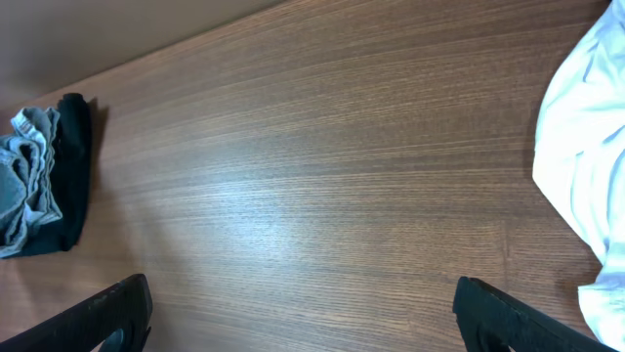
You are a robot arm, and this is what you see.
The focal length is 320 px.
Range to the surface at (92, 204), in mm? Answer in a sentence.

The surface at (92, 204) is at a depth of 518 mm.

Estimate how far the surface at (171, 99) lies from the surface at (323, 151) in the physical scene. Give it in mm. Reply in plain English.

Straight-line distance, the surface at (323, 151) to the surface at (171, 99): 273 mm.

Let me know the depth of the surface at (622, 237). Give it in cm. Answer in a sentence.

Looking through the camera, the surface at (622, 237) is about 22.3 cm away.

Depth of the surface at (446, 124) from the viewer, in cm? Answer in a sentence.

The range from the camera to the surface at (446, 124) is 29.5 cm.

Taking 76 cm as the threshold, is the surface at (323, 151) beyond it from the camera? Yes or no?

no

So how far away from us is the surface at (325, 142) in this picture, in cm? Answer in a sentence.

The surface at (325, 142) appears at a camera distance of 34.8 cm.

